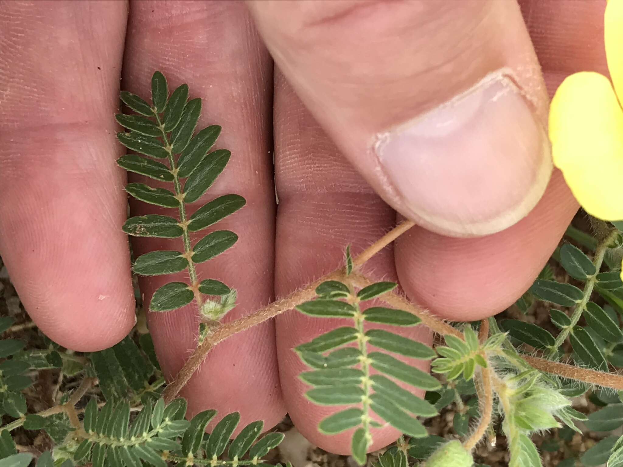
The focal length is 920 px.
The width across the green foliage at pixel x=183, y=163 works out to 13 millimeters.
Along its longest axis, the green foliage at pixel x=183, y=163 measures 30 millimeters.
